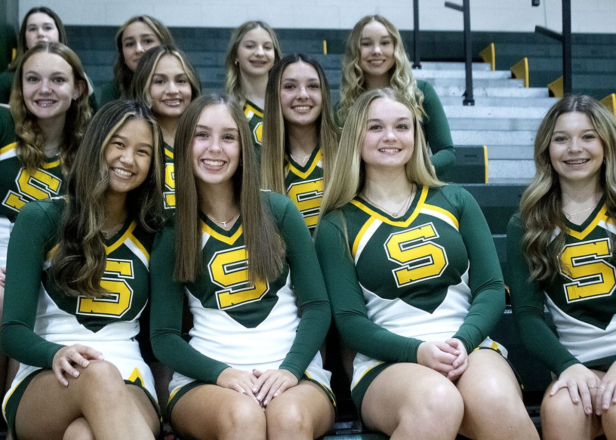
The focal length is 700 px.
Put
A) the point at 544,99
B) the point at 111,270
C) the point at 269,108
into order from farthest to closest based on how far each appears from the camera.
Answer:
the point at 544,99 → the point at 269,108 → the point at 111,270

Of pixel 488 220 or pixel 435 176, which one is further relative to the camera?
pixel 488 220

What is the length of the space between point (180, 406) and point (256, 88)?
4.16 ft

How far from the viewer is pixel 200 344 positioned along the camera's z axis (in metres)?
1.62

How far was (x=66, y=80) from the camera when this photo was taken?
6.88 ft

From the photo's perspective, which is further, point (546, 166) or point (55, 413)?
point (546, 166)

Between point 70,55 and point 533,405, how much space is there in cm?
169

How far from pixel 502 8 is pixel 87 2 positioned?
2.95 meters

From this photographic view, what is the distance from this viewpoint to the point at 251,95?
2453 millimetres

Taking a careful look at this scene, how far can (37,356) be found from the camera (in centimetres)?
149

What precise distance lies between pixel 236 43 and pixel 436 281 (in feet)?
4.10

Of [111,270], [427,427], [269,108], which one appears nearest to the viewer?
[427,427]

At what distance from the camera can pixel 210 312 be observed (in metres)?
1.65

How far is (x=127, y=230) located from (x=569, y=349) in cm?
111

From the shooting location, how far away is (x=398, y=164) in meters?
1.78

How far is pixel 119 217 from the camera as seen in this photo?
5.65ft

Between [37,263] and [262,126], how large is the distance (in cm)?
94

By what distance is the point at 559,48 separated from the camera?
15.5 feet

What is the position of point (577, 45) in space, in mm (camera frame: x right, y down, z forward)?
(1849, -1195, 4816)

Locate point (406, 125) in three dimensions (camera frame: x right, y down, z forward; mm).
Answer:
(254, -244, 1800)

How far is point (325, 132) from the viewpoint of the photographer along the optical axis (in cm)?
212

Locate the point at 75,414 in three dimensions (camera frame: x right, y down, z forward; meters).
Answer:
(-0.48, 0.40, 1.43)
